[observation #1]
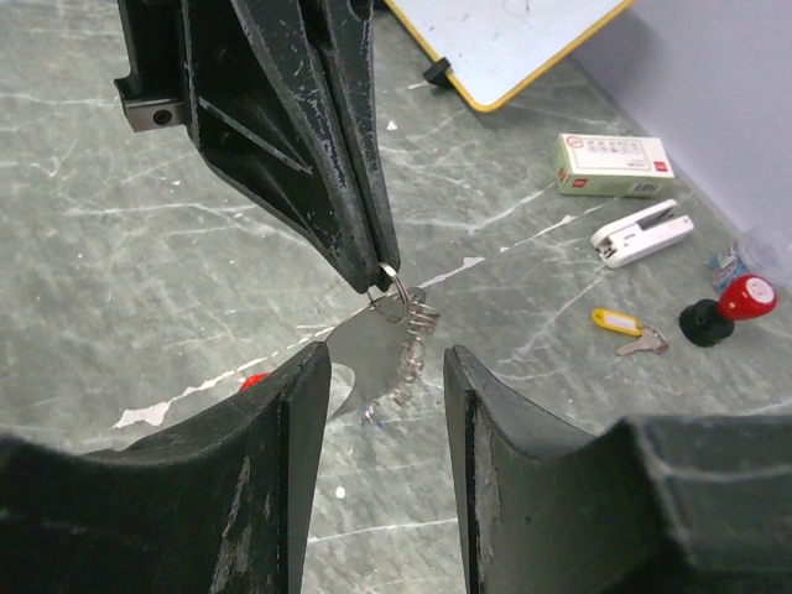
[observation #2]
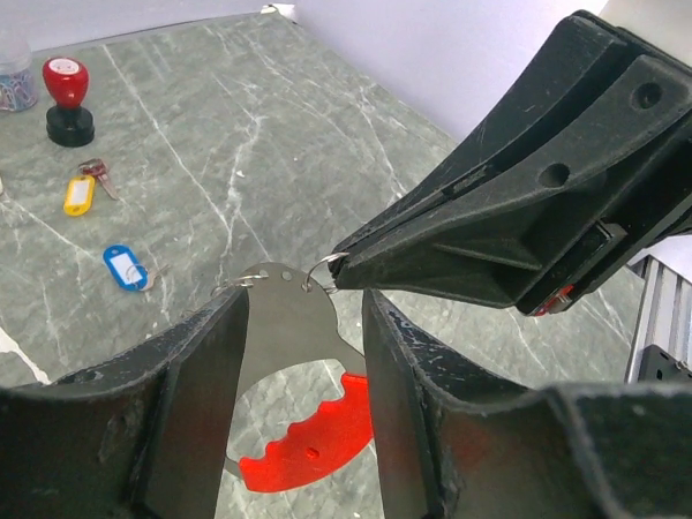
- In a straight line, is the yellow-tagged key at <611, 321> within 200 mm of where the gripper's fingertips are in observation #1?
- No.
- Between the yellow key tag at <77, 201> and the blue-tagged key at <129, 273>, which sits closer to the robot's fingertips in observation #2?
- The blue-tagged key.
